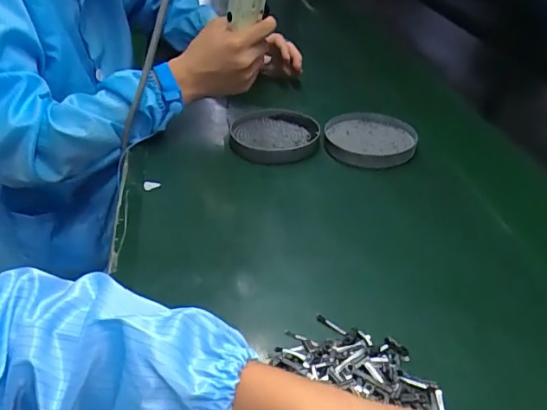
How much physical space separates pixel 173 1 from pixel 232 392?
0.84 m

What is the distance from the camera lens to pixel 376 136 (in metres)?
0.67

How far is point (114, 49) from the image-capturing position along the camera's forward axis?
994 millimetres

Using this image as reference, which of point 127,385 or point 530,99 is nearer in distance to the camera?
point 127,385

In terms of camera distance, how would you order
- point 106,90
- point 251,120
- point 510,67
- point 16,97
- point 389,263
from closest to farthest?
point 389,263 < point 16,97 < point 106,90 < point 251,120 < point 510,67

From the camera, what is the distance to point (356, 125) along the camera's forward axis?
0.67m

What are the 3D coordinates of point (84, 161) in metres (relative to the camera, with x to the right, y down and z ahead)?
(-0.240, -0.055, 0.606)

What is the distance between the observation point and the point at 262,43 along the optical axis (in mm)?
630

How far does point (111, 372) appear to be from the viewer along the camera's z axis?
26.9 centimetres

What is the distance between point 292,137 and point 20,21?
0.36m

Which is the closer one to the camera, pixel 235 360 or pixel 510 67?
pixel 235 360

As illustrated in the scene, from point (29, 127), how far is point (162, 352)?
43.7cm

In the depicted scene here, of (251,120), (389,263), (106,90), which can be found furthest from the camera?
(251,120)

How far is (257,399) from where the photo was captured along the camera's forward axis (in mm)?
244

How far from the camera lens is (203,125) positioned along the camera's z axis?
0.67 m

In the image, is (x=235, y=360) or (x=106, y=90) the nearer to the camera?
(x=235, y=360)

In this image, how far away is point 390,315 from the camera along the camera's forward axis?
438 millimetres

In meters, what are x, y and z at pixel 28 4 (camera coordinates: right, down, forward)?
(-0.308, -0.253, 0.599)

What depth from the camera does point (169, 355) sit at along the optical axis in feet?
0.81

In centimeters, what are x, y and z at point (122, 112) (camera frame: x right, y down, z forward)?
(-19.2, -11.8, 61.0)

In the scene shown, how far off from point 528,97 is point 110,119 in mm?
1598

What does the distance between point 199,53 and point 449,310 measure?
0.44m

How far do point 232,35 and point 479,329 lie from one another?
0.44 m
